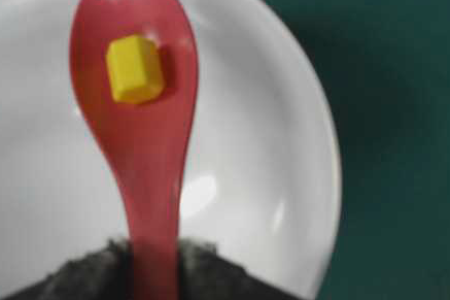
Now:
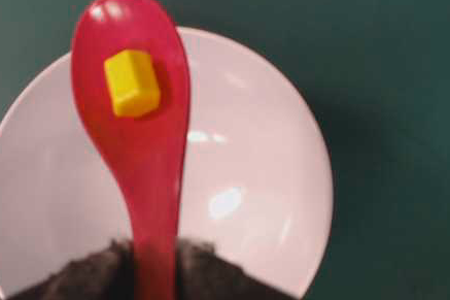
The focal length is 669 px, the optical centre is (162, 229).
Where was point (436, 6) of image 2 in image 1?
out of view
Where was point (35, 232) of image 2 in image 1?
out of view
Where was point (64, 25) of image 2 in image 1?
out of view
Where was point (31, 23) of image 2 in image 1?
out of view
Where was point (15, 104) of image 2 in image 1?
out of view
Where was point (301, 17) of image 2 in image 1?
out of view
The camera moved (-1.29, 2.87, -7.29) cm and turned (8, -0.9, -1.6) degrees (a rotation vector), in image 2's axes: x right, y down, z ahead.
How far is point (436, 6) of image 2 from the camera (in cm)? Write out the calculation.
In image 1: out of view, so can't triangulate
Depth by eye ≈ 33.5 cm
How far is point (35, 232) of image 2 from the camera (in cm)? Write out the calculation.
In image 1: out of view, so can't triangulate
Depth by eye ≈ 31.2 cm
